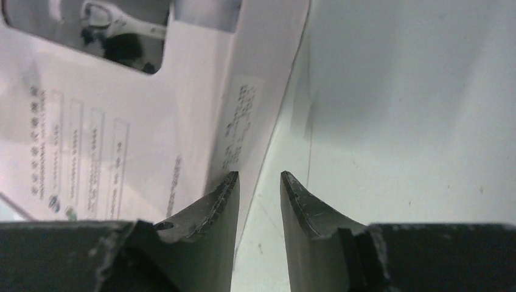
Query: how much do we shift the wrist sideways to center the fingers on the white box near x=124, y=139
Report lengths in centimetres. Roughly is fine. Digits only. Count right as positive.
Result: -8
